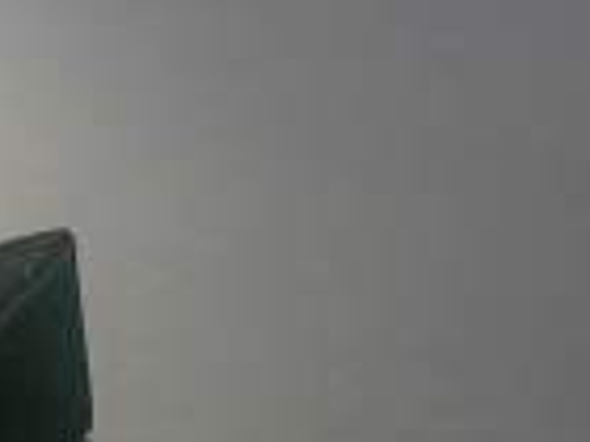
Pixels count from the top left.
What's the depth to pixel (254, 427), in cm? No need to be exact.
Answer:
16 cm
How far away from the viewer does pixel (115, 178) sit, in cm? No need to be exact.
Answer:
19 cm
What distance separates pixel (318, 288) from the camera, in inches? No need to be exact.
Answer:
7 in
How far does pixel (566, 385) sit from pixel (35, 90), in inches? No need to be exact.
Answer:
5 in
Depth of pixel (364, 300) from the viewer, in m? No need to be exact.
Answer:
0.17 m
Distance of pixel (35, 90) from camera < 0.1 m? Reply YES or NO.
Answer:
NO
